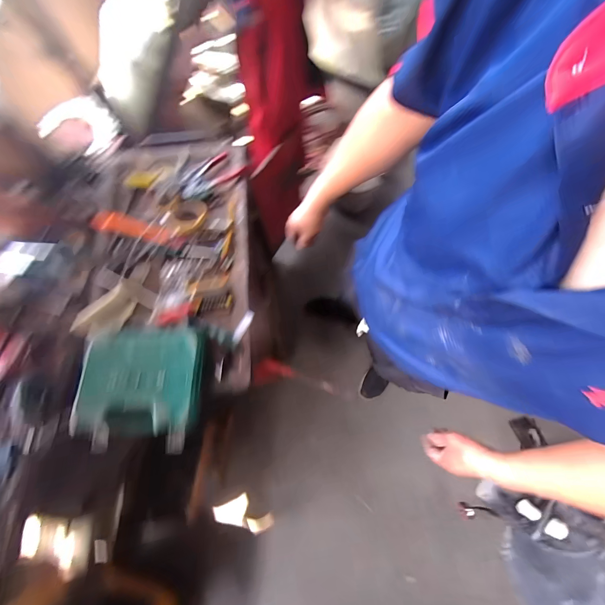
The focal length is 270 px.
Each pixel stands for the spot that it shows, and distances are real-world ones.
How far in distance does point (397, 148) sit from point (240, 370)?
53.3 cm

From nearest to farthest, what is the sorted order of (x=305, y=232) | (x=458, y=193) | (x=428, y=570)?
(x=458, y=193) < (x=305, y=232) < (x=428, y=570)

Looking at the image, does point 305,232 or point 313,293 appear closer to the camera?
point 305,232

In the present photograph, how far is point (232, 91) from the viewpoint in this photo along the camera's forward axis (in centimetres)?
169.2

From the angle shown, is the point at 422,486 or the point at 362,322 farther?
the point at 422,486

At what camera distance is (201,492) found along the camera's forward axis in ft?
4.12

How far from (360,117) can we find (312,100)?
1544 mm

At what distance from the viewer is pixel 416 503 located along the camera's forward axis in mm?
1243

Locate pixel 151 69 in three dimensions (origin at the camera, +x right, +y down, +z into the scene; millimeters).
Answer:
(-489, -757, 882)

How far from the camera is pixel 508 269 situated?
17.9 cm

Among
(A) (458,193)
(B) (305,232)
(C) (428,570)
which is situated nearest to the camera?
(A) (458,193)

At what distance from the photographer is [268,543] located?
49.21 inches

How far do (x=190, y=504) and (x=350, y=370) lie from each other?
1.02 metres

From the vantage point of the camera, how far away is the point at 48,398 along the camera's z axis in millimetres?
756

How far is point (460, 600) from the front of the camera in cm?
113.7

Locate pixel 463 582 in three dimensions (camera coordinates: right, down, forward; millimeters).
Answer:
(687, 1193, 1157)

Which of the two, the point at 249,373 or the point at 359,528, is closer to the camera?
the point at 249,373

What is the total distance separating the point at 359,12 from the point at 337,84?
0.32 m

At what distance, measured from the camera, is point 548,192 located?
0.15 metres

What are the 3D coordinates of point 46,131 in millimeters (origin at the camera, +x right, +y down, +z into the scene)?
(-868, -579, 919)

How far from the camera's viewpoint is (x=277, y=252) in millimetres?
1396

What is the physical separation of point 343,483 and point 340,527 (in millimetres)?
176

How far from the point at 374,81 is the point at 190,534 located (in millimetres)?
2751
